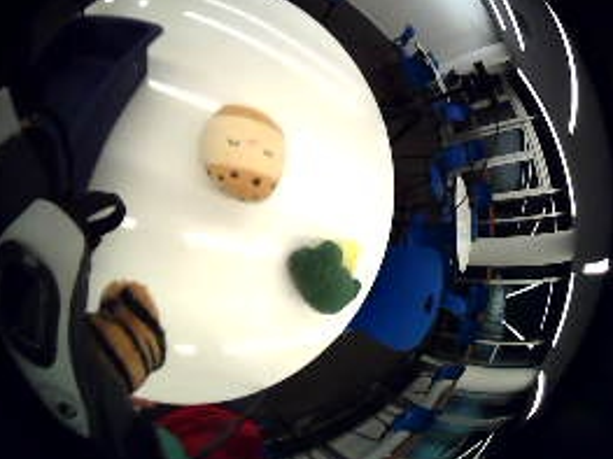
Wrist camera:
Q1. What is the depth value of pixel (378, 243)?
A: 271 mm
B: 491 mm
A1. B

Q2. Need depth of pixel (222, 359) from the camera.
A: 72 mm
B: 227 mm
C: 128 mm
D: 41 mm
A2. B

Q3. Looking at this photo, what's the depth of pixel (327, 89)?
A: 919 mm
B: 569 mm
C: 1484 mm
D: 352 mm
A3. D

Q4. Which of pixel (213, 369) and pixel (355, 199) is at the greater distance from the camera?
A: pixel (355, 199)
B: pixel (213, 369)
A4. A

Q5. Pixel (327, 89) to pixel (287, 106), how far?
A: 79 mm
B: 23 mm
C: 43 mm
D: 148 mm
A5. D

